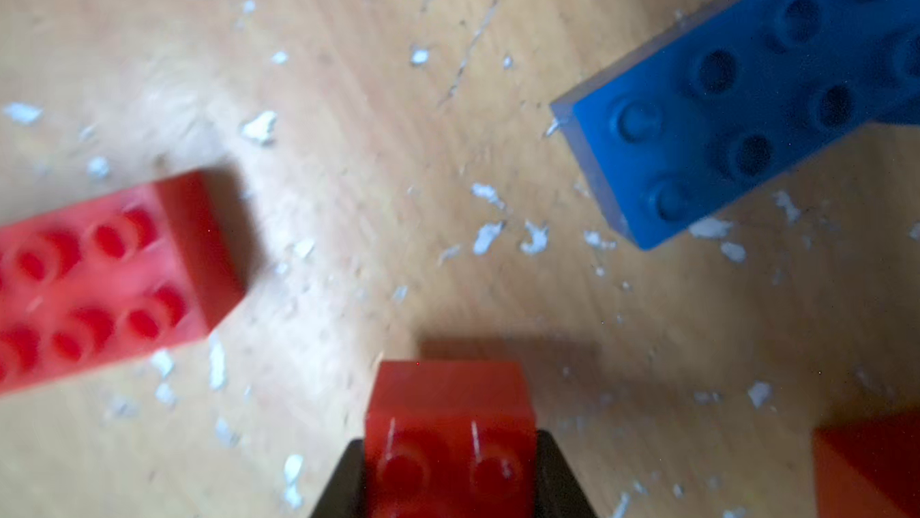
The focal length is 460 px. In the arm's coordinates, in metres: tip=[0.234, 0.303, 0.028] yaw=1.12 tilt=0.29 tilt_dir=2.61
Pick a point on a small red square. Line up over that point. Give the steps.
Small red square: at (451, 474)
Going straight down, the gripper lands at: (436, 462)
Gap right in the picture ~ 0.002 m
Gap up in the picture ~ 0.007 m (measured parallel to the ground, though from here the point appears below the landing spot)
Picture right, in the arm's axes = (cos(yaw), sin(yaw)) = (cos(1.12), sin(1.12)) = (0.436, 0.900)
Picture up, in the arm's axes = (-sin(yaw), cos(yaw)) = (-0.900, 0.436)
Move = gap right * picture right + gap up * picture up = 0.002 * (0.436, 0.900) + 0.007 * (-0.900, 0.436) = (-0.005, 0.005) m
Target = tip + move = (0.234, 0.303) + (-0.005, 0.005) = (0.229, 0.308) m
Length of the move = sqrt((-0.005)**2 + 0.005**2) = 0.007 m
Lined up before moving (within 0.02 m)? 0.007 < 0.02, so yes
